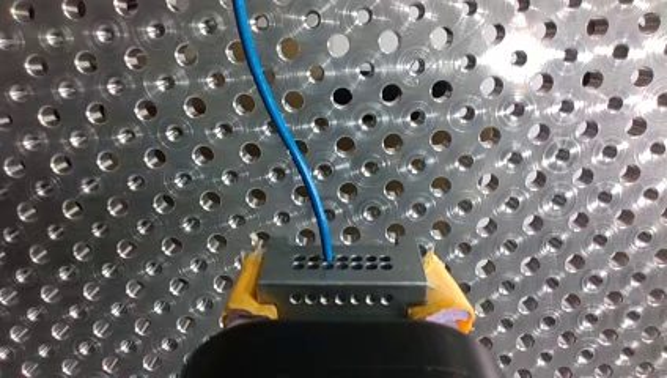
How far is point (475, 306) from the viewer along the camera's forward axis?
22.3 cm

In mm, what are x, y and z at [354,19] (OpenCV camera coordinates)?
(7, -71, 184)

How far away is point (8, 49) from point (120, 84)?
44 mm

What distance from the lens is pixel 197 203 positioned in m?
0.21

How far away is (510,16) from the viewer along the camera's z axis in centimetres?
18.3

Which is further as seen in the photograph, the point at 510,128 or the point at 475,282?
the point at 475,282

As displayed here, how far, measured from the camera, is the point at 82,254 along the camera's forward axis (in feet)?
0.71

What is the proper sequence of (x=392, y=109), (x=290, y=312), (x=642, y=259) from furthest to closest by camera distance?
(x=642, y=259)
(x=392, y=109)
(x=290, y=312)

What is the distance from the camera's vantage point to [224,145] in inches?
7.82

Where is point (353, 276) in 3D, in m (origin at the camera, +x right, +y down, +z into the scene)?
(0.004, 0.018, 0.114)

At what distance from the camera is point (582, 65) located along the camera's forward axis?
189 millimetres

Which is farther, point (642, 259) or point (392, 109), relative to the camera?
point (642, 259)

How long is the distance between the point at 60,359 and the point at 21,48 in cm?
14.5

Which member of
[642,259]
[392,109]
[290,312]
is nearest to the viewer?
[290,312]

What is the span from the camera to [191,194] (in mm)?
205

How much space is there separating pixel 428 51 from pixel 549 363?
0.16m

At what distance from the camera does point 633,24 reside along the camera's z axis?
0.18 metres

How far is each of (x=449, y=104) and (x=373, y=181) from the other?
4.4cm

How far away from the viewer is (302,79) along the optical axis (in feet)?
0.62

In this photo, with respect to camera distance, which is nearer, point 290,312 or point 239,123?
point 290,312

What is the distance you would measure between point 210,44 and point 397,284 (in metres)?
0.13

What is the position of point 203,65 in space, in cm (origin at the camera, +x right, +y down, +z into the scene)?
(-5.2, -5.4, 18.9)

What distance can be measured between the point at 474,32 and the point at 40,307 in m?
0.23
